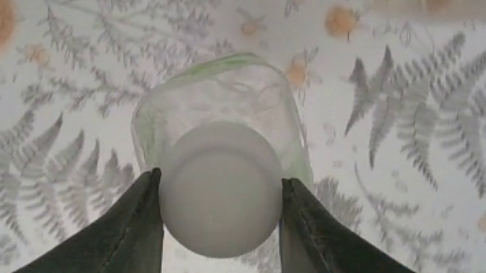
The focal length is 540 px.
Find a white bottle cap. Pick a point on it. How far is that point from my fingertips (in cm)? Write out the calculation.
Where the fingertips would meet: at (223, 185), depth ≈ 14.9 cm
White bottle cap: at (221, 190), depth ≈ 13.8 cm
Forward = object depth - fingertip depth = 13.8 - 14.9 = -1.1 cm
Right of the fingertips ≈ -0.1 cm
Down from the fingertips ≈ 0.0 cm
Total distance = sqrt(forward^2 + right^2 + down^2) = sqrt((-1.1)^2 + (-0.1)^2 + 0.0^2) = 1.1 cm
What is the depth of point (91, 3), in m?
0.36
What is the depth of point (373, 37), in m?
0.34
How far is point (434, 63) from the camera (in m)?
0.34
